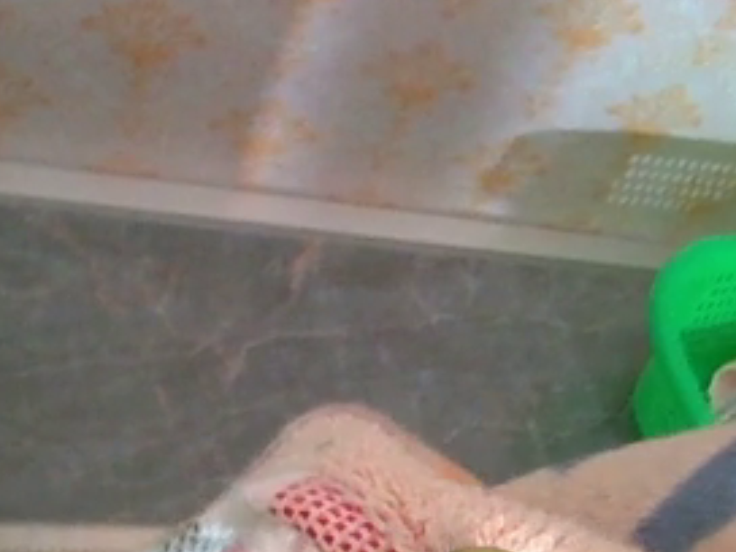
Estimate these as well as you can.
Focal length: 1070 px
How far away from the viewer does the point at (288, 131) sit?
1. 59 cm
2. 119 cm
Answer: 1.
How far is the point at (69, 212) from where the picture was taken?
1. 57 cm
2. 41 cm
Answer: 1.
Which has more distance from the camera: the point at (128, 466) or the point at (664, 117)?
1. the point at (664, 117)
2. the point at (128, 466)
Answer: 1.
